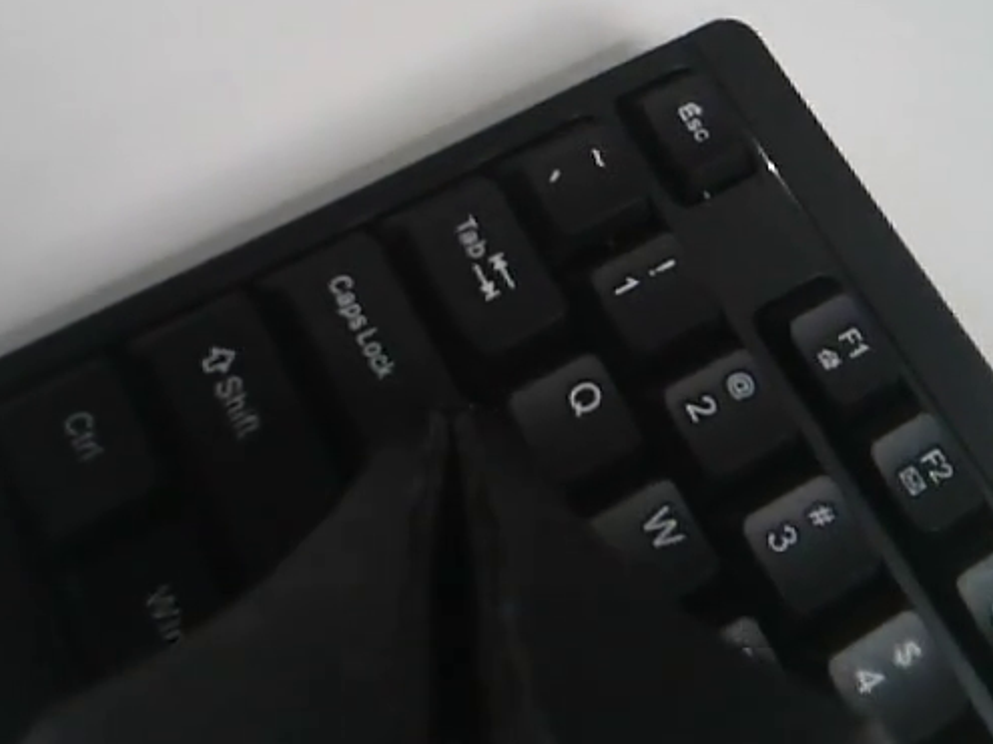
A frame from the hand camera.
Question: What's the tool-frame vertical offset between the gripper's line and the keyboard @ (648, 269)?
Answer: I'd say 2.3 cm up.

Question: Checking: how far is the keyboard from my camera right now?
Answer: About 13.8 cm.

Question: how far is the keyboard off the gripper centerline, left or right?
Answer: Something like 2.8 cm to the right.

